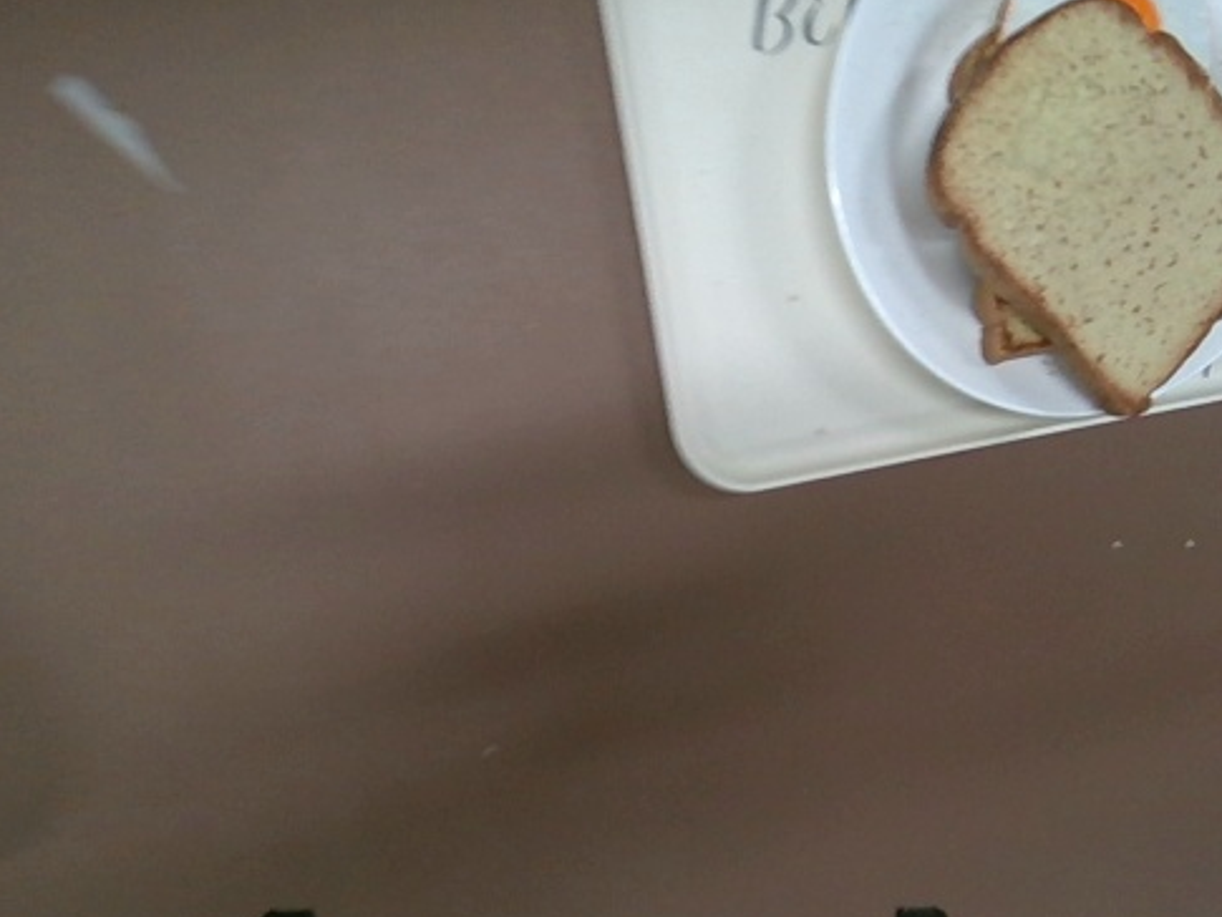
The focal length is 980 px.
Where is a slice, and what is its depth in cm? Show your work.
Position in the image: (1107, 195)
Edge pixels: (1002, 296), (1214, 92)
Size in the image = sqrt((1214 - 1002)^2 + (296 - 92)^2) = 294 px
True size ≈ 11.0 cm
Depth = focal length * true size / size in the image = 980 * 11.0 / 294 = 36.7 cm
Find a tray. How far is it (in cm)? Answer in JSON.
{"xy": [789, 386], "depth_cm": 43.6}
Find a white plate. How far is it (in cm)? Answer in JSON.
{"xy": [928, 1], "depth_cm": 41.2}
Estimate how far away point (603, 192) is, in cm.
40.7
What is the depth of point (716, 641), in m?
0.46
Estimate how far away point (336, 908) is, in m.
0.45
